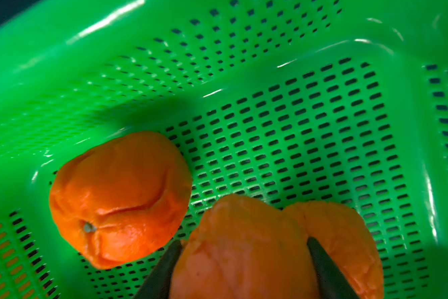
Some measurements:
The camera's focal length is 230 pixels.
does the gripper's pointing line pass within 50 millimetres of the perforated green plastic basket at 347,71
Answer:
No.
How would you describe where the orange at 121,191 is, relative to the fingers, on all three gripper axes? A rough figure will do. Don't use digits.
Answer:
Fifty-eight millimetres to the left, twelve millimetres up, twenty-three millimetres forward.
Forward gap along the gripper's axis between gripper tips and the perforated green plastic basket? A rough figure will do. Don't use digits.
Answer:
Seventy-nine millimetres.
